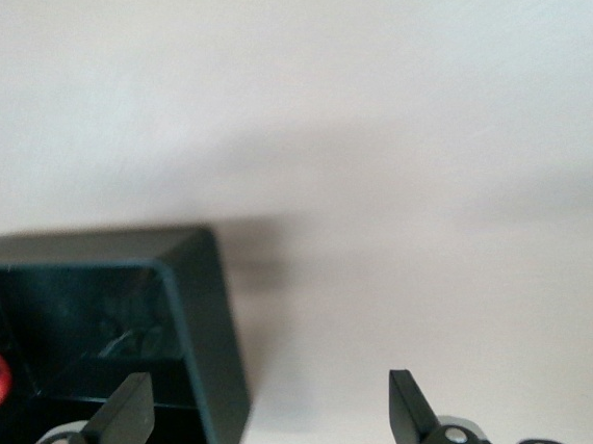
Input: I'd like the distance from the camera to the box near (202, 324).
a. 45.9 cm
b. 31.0 cm
Output: b
Input: Distance, the spot at pixel (239, 129) to the box near (202, 324)?
a. 29.3 cm
b. 52.9 cm
c. 9.0 cm
d. 16.3 cm
Output: d
Input: Distance from camera to the spot at pixel (265, 366): does it exceed 22 cm?
a. Yes
b. No
Output: a
Input: Does the spot at pixel (213, 177) or the spot at pixel (263, 397) sit farther from the camera?
a. the spot at pixel (213, 177)
b. the spot at pixel (263, 397)
Output: b
Input: Tell me the distance between the camera and the spot at pixel (239, 129).
a. 70.6 cm
b. 145.9 cm
c. 301.6 cm
d. 34.1 cm
Output: d
Input: depth check: the spot at pixel (423, 120) vs the spot at pixel (437, 319), which is farther
a. the spot at pixel (437, 319)
b. the spot at pixel (423, 120)
Output: a
Input: The spot at pixel (30, 33) — depth?
a. 64.7 cm
b. 119.1 cm
c. 35.2 cm
Output: c
Input: what is distance between the spot at pixel (263, 397) and the spot at pixel (423, 120)
a. 51.4 cm
b. 13.3 cm
c. 32.7 cm
d. 20.8 cm
Output: c
